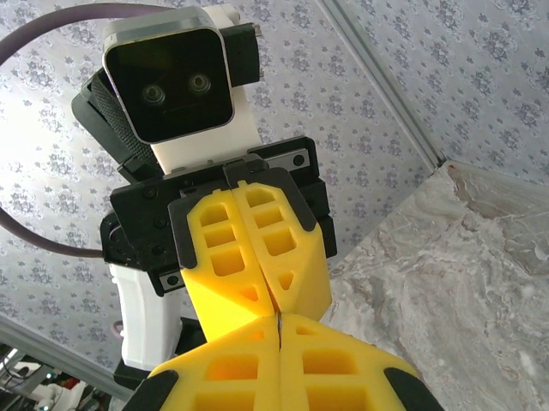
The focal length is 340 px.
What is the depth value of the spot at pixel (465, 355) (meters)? Approximately 0.507 m.
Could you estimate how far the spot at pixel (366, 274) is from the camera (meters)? Around 0.761 m.
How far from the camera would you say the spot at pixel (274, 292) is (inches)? Its depth is about 4.0 in.
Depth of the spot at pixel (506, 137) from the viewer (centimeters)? Looks like 60.9 cm.
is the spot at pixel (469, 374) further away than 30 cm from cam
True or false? true
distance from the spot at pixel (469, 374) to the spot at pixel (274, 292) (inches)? Approximately 20.7 in.
